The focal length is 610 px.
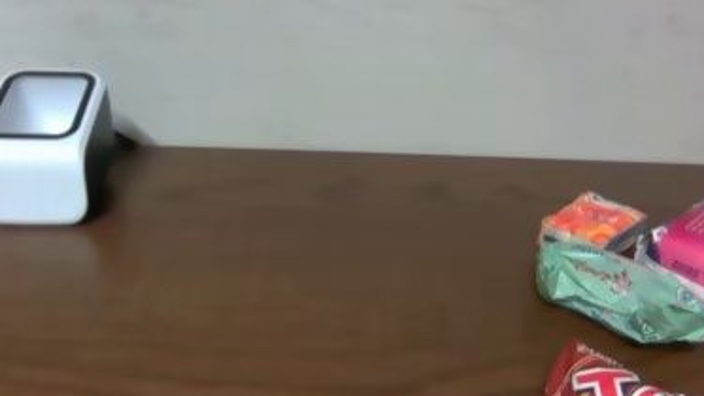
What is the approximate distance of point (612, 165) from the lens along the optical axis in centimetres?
63.3

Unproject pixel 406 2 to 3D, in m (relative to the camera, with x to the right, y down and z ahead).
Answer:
(0.049, -0.173, 0.559)

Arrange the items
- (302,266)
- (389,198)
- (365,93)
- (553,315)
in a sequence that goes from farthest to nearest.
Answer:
(365,93) > (389,198) > (302,266) > (553,315)

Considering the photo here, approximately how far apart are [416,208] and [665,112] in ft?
0.956

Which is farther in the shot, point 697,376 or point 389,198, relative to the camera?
point 389,198

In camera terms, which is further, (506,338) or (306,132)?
(306,132)

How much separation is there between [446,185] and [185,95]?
259mm

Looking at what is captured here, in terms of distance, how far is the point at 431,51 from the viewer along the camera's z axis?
1.906 ft

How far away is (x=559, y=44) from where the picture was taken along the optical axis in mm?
583

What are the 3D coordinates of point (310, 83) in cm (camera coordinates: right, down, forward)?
(-3.9, -10.7, 58.9)

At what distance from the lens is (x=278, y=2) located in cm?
55.4

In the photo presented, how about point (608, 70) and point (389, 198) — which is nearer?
point (389, 198)

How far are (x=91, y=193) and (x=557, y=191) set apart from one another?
0.403 meters

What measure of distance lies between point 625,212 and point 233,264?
29.4 cm

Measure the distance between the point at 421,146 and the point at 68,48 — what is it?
0.341 metres

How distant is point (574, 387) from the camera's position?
0.306 metres

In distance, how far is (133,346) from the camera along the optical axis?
1.160 ft

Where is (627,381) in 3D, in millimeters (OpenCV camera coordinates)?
(137, 92, 297)

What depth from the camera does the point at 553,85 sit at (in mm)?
601

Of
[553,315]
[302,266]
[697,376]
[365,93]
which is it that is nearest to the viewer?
[697,376]

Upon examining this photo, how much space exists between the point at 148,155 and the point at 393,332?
336 millimetres

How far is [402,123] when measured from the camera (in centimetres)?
61.1

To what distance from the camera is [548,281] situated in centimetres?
40.1
